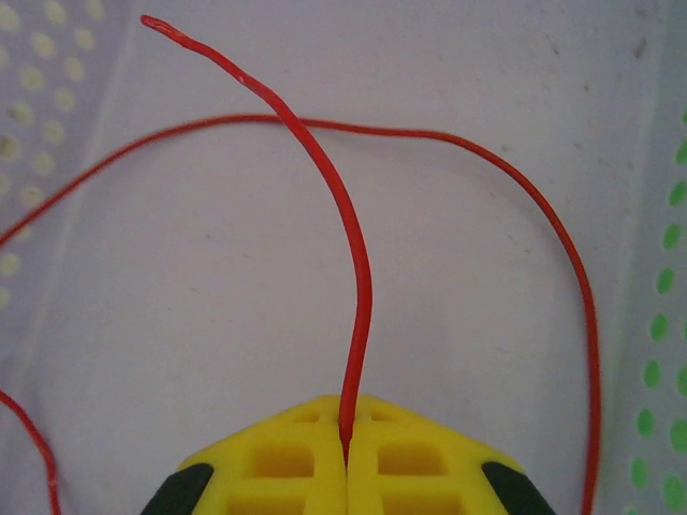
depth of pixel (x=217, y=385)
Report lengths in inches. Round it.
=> ~7 inches.
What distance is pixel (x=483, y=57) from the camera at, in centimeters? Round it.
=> ~17 centimeters.
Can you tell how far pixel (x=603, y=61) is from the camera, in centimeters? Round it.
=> ~16 centimeters.
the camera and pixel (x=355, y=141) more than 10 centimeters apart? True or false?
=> True.
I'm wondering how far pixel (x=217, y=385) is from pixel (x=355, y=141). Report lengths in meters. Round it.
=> ~0.11 meters.
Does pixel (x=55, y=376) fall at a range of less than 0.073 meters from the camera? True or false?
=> False.
